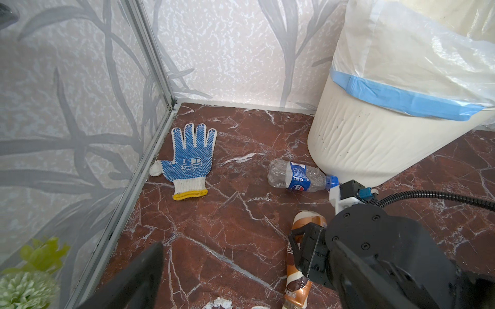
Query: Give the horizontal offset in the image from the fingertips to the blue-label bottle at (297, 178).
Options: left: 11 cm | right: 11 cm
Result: right: 11 cm
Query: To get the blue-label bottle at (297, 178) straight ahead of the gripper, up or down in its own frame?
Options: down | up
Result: down
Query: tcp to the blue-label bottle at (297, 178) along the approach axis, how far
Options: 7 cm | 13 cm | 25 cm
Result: 25 cm
